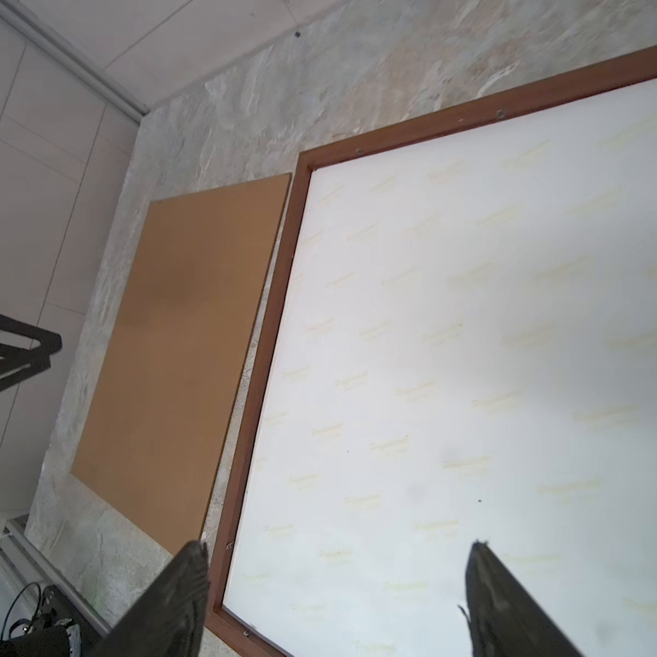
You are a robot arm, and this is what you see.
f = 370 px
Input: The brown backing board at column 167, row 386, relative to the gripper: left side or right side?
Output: left
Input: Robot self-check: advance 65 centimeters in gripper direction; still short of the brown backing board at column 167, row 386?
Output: No
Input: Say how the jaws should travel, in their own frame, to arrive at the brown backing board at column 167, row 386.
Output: 21.2 centimeters left; 15.3 centimeters down; 33.4 centimeters forward
